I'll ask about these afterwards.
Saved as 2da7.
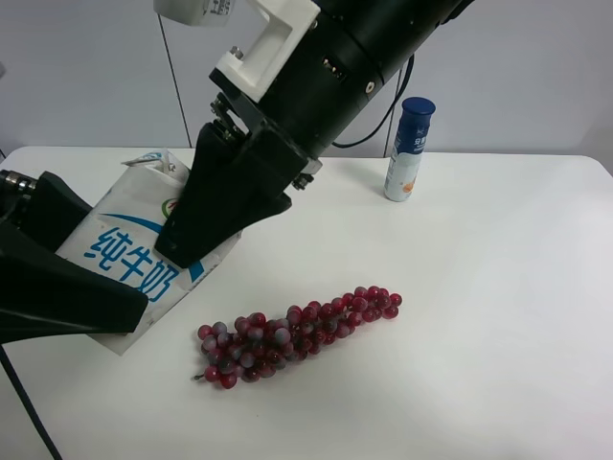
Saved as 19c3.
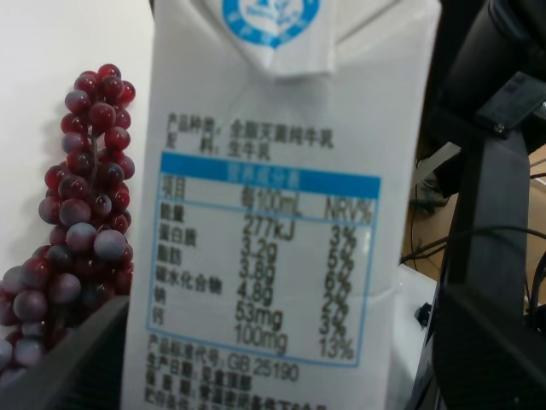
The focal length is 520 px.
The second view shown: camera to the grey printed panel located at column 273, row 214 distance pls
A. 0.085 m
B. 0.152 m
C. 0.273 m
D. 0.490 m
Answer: A
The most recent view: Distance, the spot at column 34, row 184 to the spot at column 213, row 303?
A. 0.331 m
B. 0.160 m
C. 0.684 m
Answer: A
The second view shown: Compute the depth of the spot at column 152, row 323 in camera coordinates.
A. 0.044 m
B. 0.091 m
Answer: B
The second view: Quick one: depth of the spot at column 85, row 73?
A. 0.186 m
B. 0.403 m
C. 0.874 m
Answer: B
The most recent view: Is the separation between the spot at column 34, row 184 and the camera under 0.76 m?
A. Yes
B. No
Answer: A
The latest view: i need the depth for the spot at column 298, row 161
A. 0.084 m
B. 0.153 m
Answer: A
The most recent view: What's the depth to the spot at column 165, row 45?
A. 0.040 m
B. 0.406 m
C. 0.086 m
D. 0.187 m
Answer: C
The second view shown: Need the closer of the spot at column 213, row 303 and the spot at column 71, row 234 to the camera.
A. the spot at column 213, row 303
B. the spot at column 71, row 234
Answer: A
